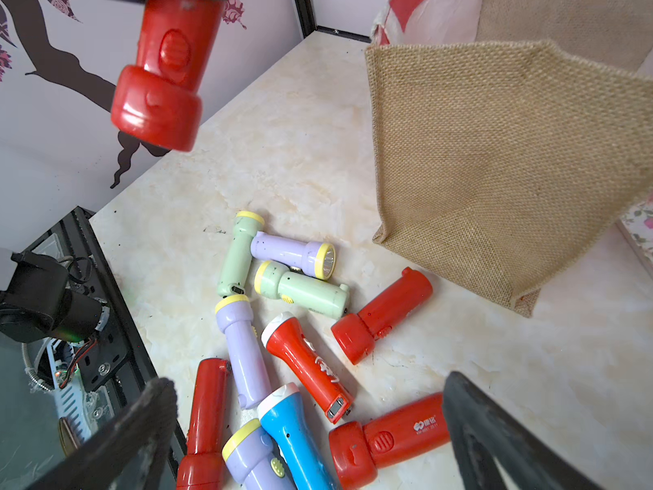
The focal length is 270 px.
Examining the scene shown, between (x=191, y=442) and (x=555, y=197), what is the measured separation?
387 millimetres

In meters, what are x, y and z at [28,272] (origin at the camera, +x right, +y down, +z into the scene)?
(-0.363, 0.032, 0.310)

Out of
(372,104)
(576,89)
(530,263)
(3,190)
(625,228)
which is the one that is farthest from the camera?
(3,190)

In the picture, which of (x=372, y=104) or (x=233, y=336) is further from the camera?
(x=233, y=336)

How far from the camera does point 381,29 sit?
20.9cm

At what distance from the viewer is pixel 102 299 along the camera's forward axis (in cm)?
42.7

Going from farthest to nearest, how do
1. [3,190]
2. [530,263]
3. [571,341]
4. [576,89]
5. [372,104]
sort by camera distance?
[3,190]
[571,341]
[530,263]
[372,104]
[576,89]

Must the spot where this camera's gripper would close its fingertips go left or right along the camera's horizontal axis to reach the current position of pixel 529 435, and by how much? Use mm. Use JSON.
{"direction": "right", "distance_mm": 54}

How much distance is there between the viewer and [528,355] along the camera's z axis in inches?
11.78

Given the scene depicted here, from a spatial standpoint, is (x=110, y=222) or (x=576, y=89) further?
(x=110, y=222)

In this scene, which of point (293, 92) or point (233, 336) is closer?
point (233, 336)

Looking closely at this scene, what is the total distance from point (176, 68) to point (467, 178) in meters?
0.234

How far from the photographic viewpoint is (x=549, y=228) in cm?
22.2

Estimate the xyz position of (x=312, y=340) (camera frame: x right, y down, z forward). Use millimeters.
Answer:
(-20, 110, 347)

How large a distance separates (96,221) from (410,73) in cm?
64.9

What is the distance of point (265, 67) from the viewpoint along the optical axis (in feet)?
2.396

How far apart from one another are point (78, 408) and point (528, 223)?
0.567 metres

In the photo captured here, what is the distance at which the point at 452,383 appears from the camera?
3.74 inches

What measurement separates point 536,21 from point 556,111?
21.5 centimetres

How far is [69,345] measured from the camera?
41.0 cm

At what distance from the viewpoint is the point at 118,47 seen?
1.629 ft

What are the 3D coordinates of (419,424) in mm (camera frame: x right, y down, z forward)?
(82, 150, 258)

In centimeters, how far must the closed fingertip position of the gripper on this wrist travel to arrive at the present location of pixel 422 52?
19.4

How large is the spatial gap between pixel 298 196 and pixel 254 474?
0.343m

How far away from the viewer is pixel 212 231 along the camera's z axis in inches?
18.26

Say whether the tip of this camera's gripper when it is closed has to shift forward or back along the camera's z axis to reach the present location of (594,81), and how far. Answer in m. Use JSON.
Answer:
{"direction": "forward", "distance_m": 0.049}

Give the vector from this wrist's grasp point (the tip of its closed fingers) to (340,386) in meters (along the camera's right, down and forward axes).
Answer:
(0.020, 0.091, 0.199)
